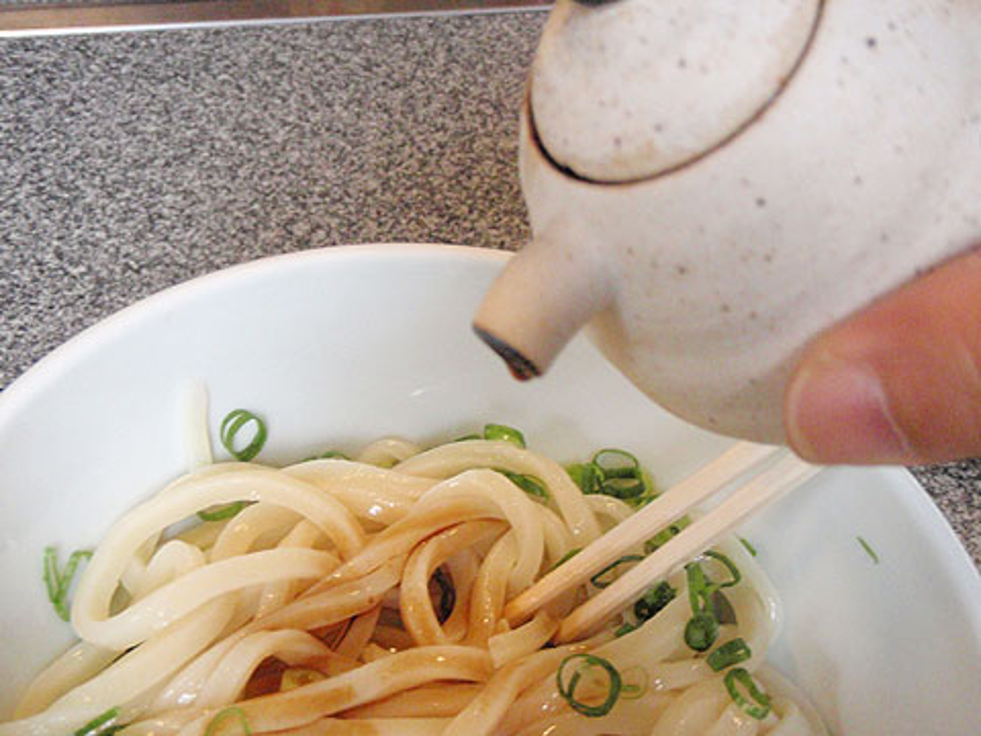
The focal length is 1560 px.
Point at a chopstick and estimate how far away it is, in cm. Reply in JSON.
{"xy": [657, 522], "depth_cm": 35.5}
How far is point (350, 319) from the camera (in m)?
0.389
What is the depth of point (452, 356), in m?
0.398
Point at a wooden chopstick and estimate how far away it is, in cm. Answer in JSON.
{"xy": [638, 528], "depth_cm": 35.7}
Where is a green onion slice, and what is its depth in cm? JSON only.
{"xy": [62, 579], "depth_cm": 37.0}
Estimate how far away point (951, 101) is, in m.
0.240
